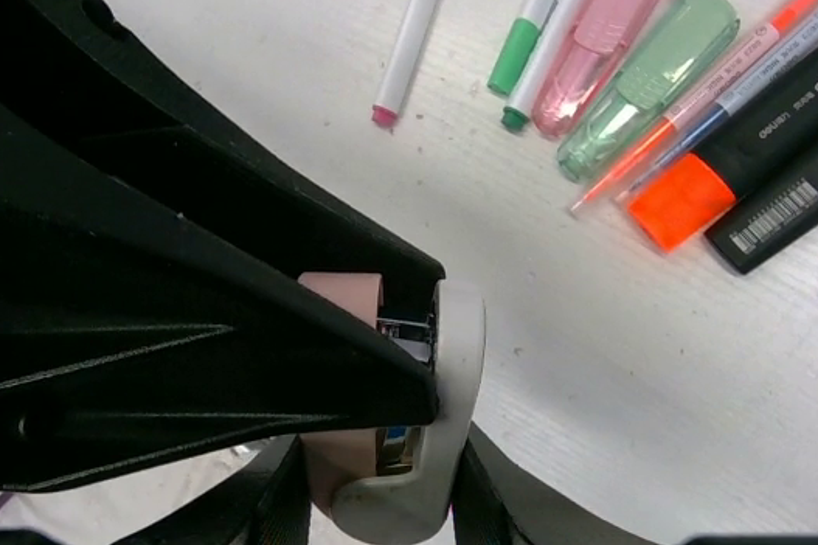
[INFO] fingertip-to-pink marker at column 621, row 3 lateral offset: 97 mm to the right
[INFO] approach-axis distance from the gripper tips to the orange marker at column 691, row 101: 151 mm
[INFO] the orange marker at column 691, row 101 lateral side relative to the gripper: Right
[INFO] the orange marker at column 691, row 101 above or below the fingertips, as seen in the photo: Above
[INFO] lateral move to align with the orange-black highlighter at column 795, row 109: 155 mm to the right
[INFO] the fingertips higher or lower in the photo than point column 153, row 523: Higher
